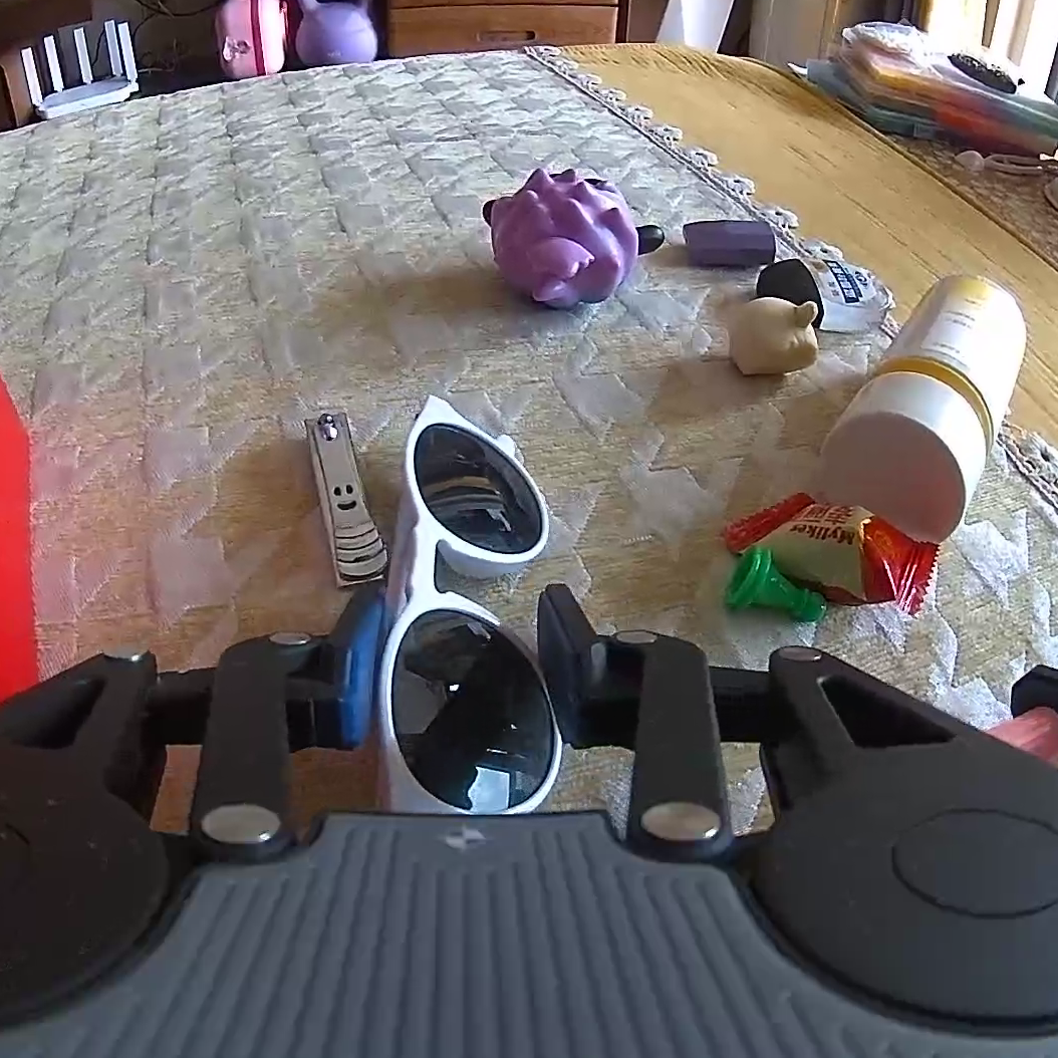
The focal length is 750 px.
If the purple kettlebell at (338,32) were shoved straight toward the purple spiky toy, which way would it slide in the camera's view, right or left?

right

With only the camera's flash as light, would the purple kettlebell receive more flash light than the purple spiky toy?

no

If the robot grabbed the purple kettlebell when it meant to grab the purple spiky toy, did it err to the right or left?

left

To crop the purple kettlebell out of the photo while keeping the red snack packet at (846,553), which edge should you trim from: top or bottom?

top

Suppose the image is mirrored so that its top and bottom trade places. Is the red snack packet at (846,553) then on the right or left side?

right

